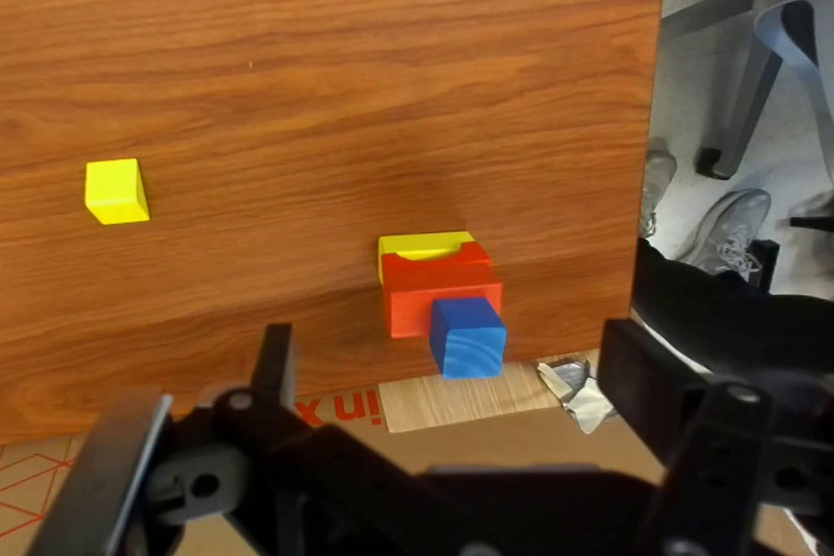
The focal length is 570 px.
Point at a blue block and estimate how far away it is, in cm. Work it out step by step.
Location: (468, 333)
Edges: (465, 298), (469, 378)
Size in pixels = √((469 - 465)² + (378 - 298)²) = 80 px
Physical size ≈ 4.3 cm
Depth = focal length · physical size / size in pixels = 570 · 4.3 / 80 = 30.6 cm
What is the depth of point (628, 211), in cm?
39.8
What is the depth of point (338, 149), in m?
0.361
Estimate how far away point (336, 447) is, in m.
0.092
